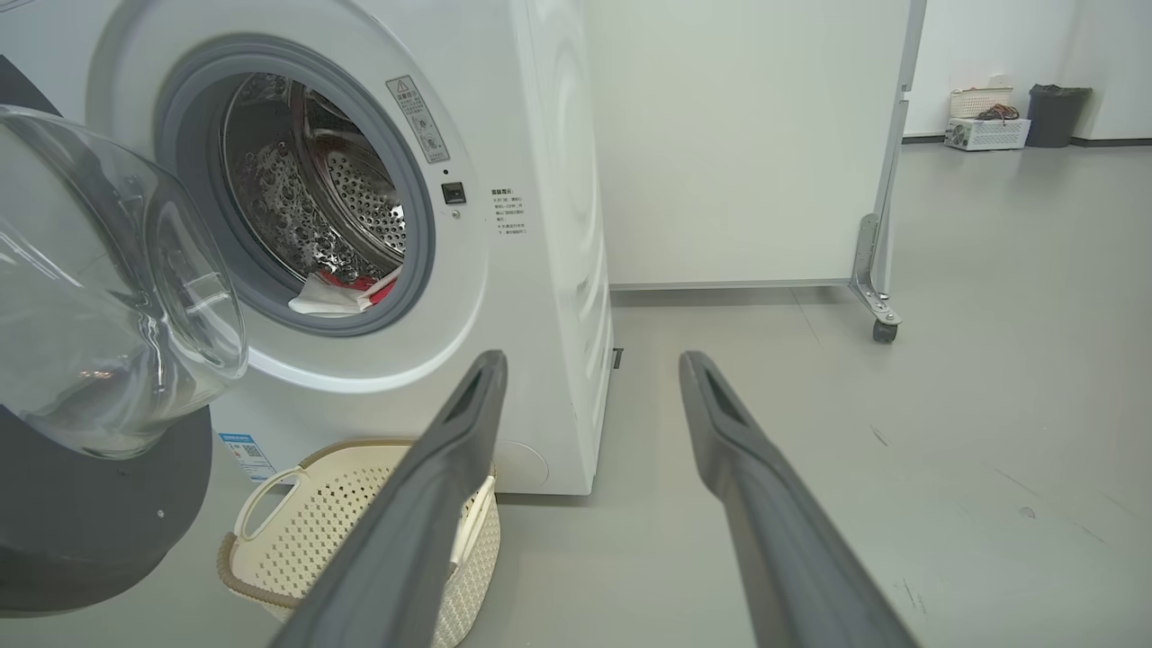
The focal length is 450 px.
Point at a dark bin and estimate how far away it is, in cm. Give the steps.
Location: (1057, 113)
Edge pixels: (1055, 147), (1061, 87)
Apparent span = sqrt((1061 - 1055)^2 + (147 - 87)^2) = 60 px
Actual span: about 28.1 cm
Distance = focal length * actual span / apparent span = 450 * 28.1 / 60 = 210.8 cm
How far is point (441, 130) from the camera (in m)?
0.428
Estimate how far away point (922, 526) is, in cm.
59.4
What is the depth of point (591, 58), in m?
0.876
